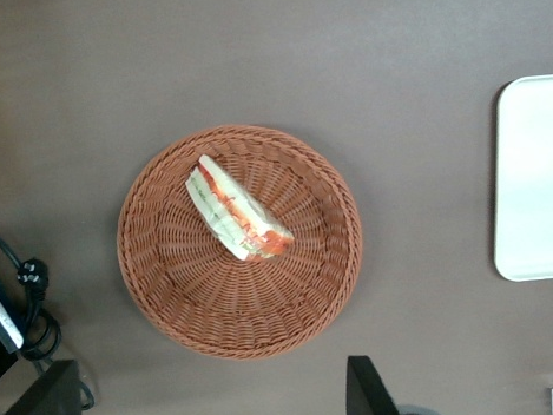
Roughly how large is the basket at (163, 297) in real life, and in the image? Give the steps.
Real span ~ 29.2 cm
Edge pixels: (118, 242), (361, 242)
Apparent span = 361 - 118 = 243 px
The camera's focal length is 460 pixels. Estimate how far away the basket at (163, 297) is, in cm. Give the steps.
Distance from the camera = focal length * real span / apparent span = 460 * 29.2 / 243 = 55.3 cm
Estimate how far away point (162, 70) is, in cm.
55.5
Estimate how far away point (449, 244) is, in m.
0.61
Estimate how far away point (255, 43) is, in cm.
54.9
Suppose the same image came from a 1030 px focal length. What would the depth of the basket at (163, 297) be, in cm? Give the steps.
Distance from the camera = focal length * real span / apparent span = 1030 * 29.2 / 243 = 123.8 cm
